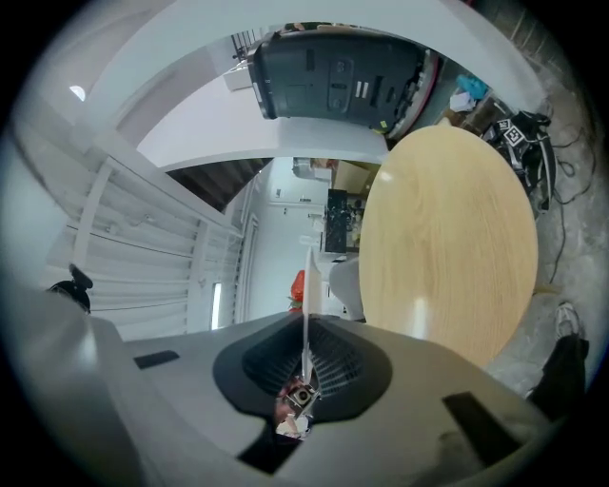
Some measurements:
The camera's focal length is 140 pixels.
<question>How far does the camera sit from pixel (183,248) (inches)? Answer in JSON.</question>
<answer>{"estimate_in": 69.8}</answer>
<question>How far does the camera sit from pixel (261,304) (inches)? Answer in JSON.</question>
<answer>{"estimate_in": 124.6}</answer>
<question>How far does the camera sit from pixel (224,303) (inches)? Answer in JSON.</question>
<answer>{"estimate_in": 109.1}</answer>
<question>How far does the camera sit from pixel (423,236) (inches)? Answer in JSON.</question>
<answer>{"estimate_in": 9.0}</answer>
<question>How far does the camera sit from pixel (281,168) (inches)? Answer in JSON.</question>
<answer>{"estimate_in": 160.8}</answer>
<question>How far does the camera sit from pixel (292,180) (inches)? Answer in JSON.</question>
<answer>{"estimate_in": 156.1}</answer>
